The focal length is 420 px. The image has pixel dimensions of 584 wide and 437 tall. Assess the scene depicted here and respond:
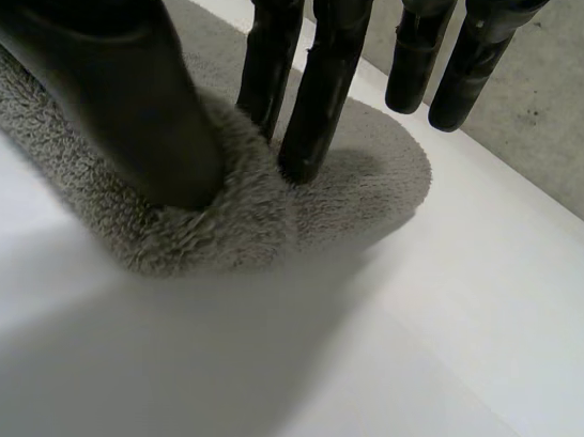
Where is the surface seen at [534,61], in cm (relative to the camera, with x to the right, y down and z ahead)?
(33.7, -21.9, 59.0)

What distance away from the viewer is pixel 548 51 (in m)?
0.580

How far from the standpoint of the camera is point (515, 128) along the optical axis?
621 millimetres

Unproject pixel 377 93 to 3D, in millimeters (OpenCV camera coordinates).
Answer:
(110, -163, 551)

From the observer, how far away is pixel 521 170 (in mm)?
627

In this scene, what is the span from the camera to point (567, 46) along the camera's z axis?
1.861 feet

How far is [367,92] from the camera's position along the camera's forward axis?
526 mm

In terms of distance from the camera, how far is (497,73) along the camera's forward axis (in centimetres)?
61.7

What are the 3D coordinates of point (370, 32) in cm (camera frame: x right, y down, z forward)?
(13.0, -30.9, 70.0)

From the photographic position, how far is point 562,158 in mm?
598

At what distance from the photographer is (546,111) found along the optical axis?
59.6 cm

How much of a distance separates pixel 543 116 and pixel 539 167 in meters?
0.071

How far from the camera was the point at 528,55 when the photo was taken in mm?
592
